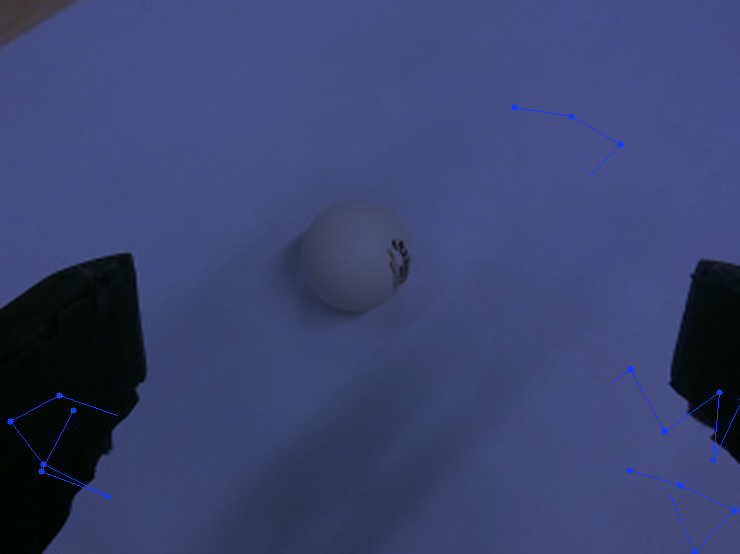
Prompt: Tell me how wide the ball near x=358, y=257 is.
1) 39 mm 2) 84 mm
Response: 1)

